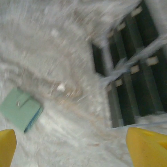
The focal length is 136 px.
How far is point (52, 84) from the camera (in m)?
0.349
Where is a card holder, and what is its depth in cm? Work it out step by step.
Location: (21, 109)
Endpoints: (10, 121), (31, 96)
Size in the image = sqrt((31 - 10)**2 + (121 - 96)**2) = 33 px
Actual size ~ 8.2 cm
Depth = focal length * actual size / size in the image = 136 * 8.2 / 33 = 33.8 cm
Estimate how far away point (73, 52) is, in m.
0.361
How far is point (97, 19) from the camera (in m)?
0.371
